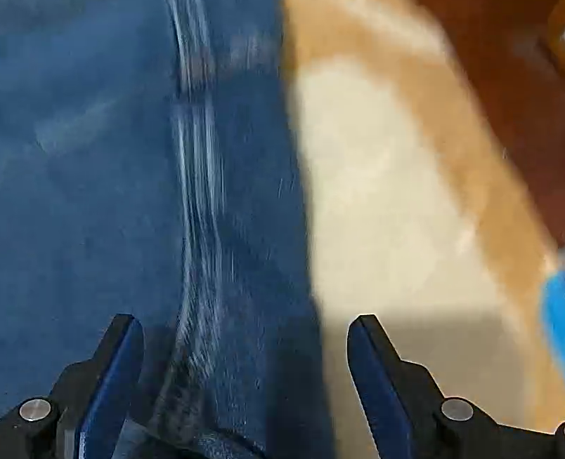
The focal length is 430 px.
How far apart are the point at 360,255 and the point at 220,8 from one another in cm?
10.8

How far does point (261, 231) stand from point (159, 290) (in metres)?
0.04

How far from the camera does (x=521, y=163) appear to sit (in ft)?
2.46

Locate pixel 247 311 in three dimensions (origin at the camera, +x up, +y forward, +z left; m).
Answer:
(-0.026, 0.135, 0.011)

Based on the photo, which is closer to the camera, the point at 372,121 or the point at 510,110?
the point at 372,121

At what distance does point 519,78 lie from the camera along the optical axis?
2.692 feet

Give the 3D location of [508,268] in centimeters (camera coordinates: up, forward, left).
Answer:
(-1.6, 16.0, -9.3)

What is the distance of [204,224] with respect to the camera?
13.9 centimetres

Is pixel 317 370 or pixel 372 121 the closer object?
pixel 317 370

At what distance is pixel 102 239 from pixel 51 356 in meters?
0.05

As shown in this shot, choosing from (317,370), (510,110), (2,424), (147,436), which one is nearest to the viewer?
(2,424)

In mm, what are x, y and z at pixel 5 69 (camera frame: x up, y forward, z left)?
(77, 165, 131)

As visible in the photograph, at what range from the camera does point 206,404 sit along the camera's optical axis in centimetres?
12.4

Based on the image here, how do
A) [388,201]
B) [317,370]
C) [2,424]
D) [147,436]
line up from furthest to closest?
[388,201] > [317,370] > [147,436] > [2,424]

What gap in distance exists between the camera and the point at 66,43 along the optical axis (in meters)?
0.16

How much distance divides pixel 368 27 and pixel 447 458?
19.7cm

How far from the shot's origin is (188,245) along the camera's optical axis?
0.14 m

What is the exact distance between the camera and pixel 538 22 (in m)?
0.89

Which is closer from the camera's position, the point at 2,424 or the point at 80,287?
the point at 2,424

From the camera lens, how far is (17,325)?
13.2 centimetres

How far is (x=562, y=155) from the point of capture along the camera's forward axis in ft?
2.48

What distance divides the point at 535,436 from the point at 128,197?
0.462ft
